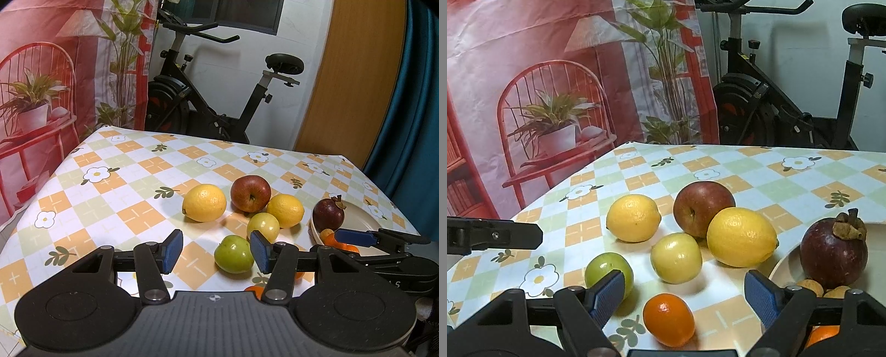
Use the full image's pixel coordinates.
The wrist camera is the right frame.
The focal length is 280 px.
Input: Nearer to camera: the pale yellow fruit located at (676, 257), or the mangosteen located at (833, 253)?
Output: The mangosteen, it seems.
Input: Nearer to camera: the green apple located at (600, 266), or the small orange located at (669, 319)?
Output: The small orange, it seems.
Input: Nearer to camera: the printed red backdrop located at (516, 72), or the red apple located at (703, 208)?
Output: The red apple, it seems.
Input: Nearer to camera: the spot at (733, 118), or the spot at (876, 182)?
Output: The spot at (876, 182), it seems.
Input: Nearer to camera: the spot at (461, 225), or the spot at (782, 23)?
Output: The spot at (461, 225), it seems.
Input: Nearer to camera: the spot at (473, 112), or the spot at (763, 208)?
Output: The spot at (763, 208), it seems.
